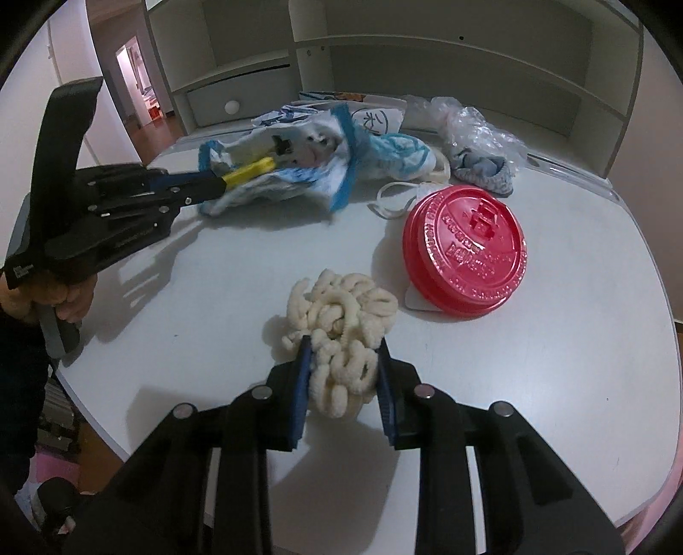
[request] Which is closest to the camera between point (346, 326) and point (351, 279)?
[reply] point (346, 326)
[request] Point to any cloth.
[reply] (482, 170)
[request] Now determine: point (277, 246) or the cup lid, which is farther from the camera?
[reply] point (277, 246)
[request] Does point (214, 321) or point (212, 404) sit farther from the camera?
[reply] point (214, 321)
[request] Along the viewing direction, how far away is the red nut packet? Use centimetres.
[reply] no red nut packet visible
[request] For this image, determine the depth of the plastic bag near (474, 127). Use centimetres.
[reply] 21.3 centimeters
